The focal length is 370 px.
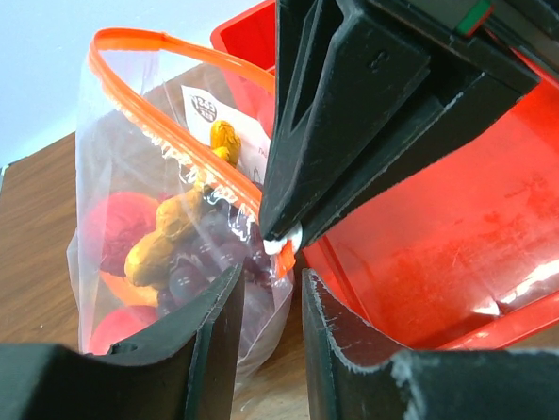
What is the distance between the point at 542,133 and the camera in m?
0.31

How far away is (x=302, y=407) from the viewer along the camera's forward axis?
27.0cm

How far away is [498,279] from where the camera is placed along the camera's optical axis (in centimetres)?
26.6

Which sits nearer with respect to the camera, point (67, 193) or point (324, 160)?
point (324, 160)

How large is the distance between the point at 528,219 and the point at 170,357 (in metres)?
0.31

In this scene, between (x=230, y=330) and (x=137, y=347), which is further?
(x=230, y=330)

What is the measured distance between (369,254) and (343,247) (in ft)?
0.08

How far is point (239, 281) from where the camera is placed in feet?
0.45

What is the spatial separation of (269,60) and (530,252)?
0.37 metres

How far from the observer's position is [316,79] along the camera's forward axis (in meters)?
0.11

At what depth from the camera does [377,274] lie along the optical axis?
300 mm

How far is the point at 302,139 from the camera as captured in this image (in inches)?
4.46

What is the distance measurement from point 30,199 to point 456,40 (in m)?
0.60

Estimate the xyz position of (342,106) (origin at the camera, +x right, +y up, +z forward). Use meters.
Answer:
(0.015, 0.025, 0.089)

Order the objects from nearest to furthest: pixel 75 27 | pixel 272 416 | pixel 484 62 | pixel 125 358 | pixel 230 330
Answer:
pixel 125 358, pixel 484 62, pixel 230 330, pixel 272 416, pixel 75 27

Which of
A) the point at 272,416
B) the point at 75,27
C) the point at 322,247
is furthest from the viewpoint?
the point at 75,27

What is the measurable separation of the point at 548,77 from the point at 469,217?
0.17m

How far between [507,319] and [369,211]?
6.34 inches

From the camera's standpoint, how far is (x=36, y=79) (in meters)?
0.54

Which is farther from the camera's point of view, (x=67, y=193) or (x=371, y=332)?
(x=67, y=193)

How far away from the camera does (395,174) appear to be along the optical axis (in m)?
0.11

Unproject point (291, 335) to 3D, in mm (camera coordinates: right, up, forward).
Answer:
(10, -104, 301)

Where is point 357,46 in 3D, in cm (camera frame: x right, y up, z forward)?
(1.6, 3.4, 7.7)
